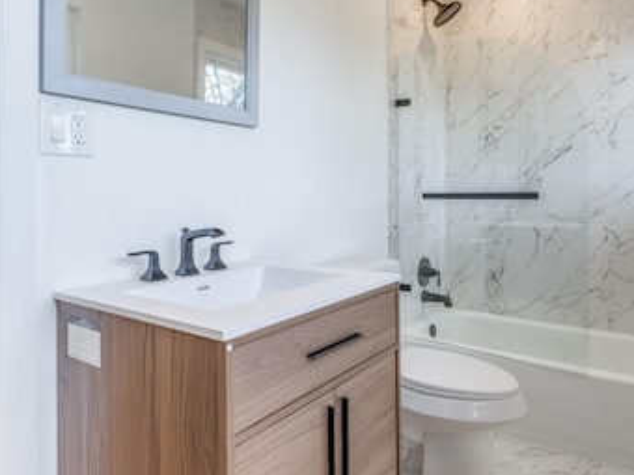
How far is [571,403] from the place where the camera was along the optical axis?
2140mm

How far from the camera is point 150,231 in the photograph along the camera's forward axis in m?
1.28

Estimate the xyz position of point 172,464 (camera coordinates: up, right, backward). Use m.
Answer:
(-0.41, -0.26, -0.88)

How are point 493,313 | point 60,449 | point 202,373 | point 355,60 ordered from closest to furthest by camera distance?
point 202,373
point 60,449
point 355,60
point 493,313

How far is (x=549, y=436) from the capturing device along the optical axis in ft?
7.24

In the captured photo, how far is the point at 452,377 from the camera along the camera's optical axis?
70.3 inches

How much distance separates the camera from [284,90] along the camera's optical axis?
1731 millimetres

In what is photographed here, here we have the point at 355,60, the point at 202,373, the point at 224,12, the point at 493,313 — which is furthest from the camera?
the point at 493,313

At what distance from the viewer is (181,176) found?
1354 mm

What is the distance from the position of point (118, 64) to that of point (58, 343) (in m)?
0.71

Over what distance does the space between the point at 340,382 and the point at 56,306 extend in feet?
2.21

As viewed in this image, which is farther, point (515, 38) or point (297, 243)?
point (515, 38)

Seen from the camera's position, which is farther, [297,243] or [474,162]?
[474,162]

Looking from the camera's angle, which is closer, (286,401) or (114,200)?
(286,401)

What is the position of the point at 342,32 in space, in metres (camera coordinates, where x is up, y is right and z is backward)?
(0.96, 0.11, -2.05)

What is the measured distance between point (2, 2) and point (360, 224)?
167 centimetres

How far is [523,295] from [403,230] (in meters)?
0.74

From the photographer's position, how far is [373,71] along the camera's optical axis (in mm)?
2321

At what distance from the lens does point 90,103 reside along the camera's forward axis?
111 cm

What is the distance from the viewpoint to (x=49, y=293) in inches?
42.0

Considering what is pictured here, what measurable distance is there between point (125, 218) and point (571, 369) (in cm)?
198

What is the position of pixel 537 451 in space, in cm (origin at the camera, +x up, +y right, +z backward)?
(-93, 98, -219)

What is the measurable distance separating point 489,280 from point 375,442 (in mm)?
1703
